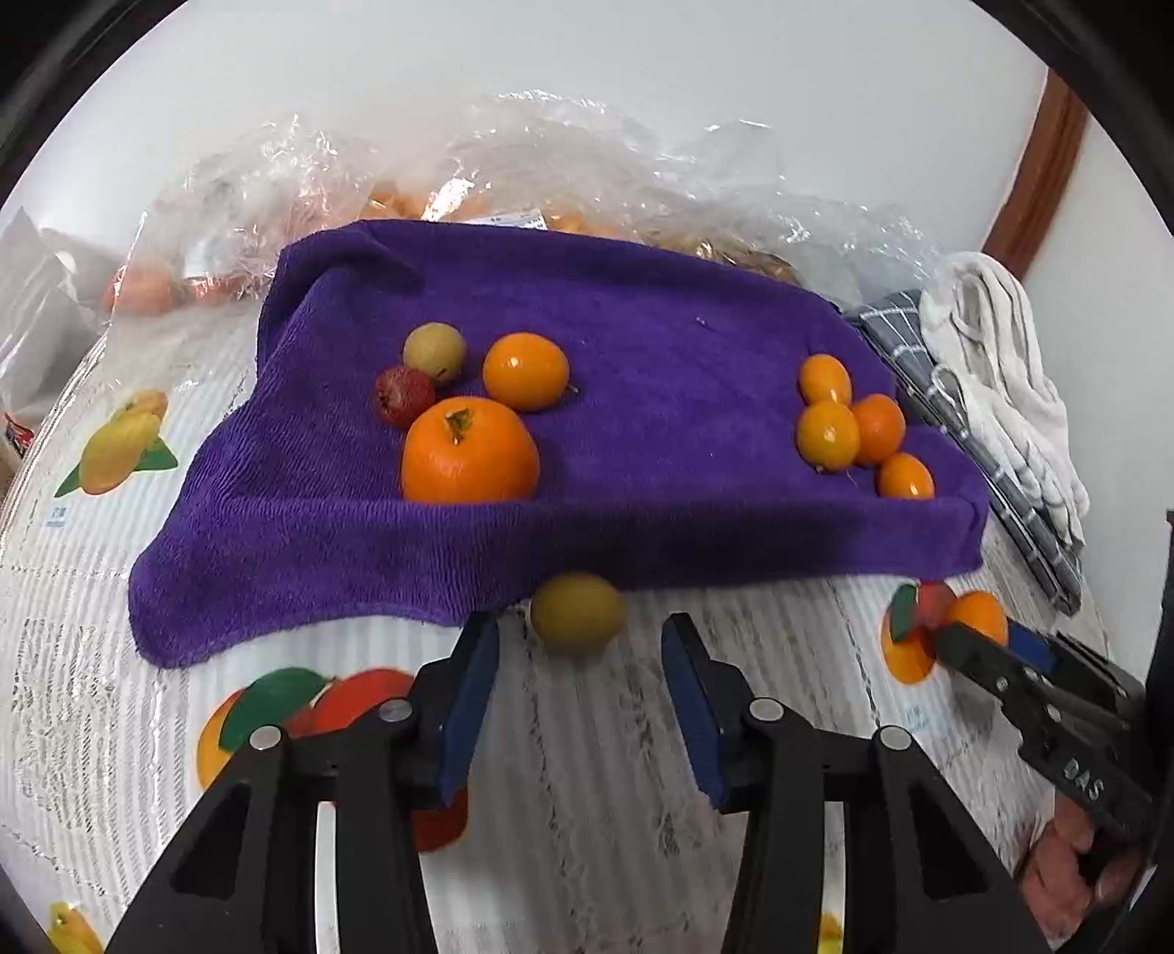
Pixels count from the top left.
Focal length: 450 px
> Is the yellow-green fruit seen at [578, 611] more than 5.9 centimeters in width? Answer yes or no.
No
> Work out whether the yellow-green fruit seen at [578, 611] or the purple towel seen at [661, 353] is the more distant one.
The purple towel
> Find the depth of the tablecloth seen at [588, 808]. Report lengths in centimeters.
About 10.1 centimeters
